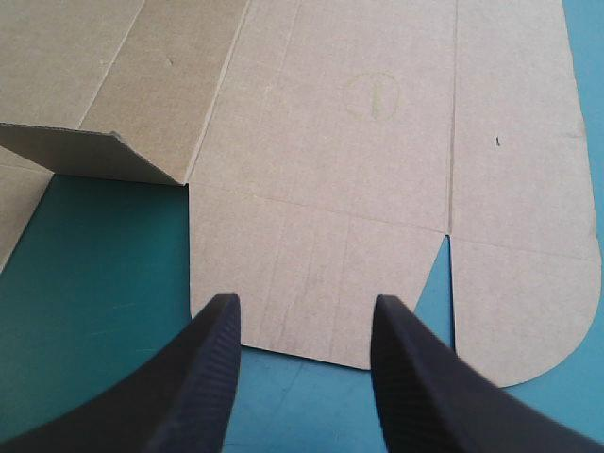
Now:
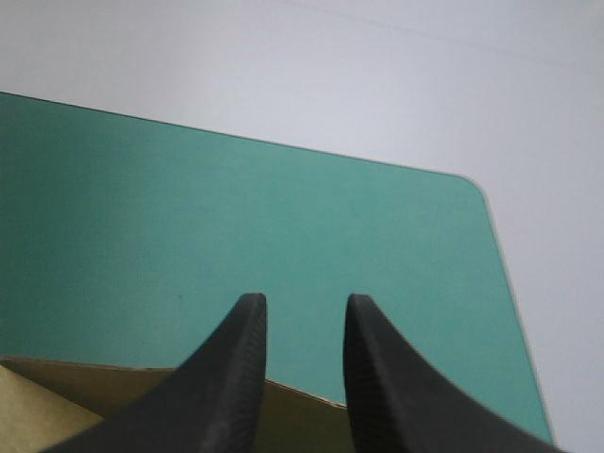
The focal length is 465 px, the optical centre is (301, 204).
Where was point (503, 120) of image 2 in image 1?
out of view
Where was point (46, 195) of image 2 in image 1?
out of view
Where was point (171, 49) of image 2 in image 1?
out of view
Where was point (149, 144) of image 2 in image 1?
out of view
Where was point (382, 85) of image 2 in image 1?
out of view
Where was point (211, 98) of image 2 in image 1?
out of view
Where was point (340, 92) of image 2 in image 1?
out of view
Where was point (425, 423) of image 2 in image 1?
on the gripper
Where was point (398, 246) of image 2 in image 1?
out of view
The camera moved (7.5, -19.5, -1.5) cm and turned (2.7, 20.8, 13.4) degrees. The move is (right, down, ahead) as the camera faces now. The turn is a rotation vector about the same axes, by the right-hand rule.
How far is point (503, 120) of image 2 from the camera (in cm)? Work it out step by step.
In image 1: out of view, so can't triangulate
Depth: about 67.3 cm
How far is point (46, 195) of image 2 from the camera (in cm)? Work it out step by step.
In image 1: out of view, so can't triangulate
Depth: about 46.8 cm
